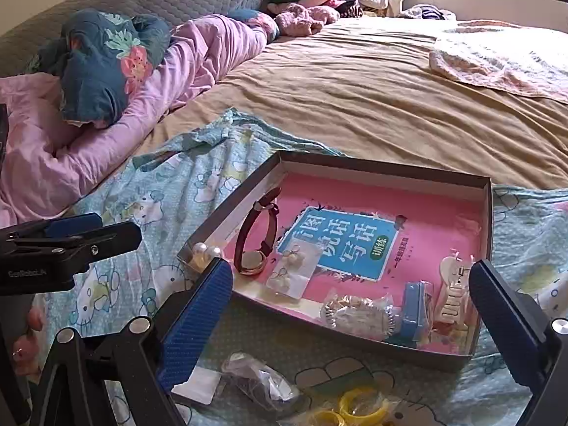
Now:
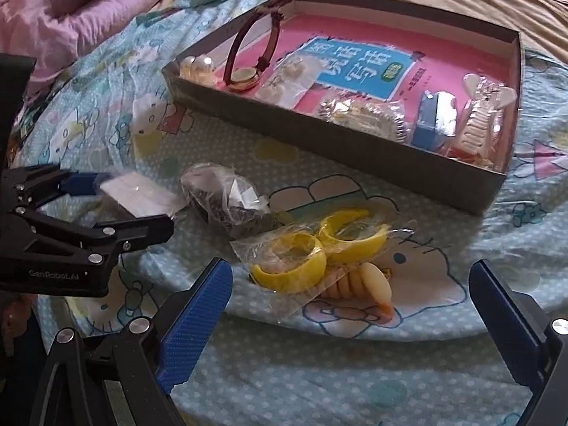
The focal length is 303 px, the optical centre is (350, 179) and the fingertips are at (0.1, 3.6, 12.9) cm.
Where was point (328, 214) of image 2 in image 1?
[344, 393]
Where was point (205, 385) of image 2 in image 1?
out of view
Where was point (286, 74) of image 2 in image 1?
[289, 263]
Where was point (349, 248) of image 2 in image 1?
[363, 421]
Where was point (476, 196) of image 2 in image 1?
[452, 366]
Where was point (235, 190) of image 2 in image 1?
[273, 387]
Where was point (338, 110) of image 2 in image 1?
[340, 310]
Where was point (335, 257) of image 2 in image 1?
out of view
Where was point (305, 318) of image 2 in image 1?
out of view
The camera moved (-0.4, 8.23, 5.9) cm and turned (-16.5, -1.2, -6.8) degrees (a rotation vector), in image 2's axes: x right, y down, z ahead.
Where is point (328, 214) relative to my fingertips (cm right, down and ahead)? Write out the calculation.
In image 1: (344, 393)
Lens distortion: too large to triangulate
Estimated depth ~ 18.4 cm
Right of the camera = (x - centre x) * depth / focal length = (328 - 350) * 18.4 / 303 = -1.3 cm
Down from the camera = (y - centre y) * depth / focal length = (214 - 179) * 18.4 / 303 = 2.1 cm
Offset = (right, down, depth) - fingertips = (-1.3, 2.1, 18.4) - (0.1, 3.6, 12.9) = (-1.4, -1.5, 5.5) cm
If I closed now, would that point be between the fingertips? no
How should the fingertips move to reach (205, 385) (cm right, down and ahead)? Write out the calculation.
In image 1: out of view, so can't triangulate
Estimated depth ~ 11.6 cm
Right of the camera ~ -7.5 cm
Down from the camera ~ 10.6 cm
Offset = (right, down, depth) - fingertips = (-7.5, 10.6, 11.6) - (0.1, 3.6, 12.9) = (-7.6, 7.0, -1.3) cm
If I closed now, would that point be between the fingertips? no
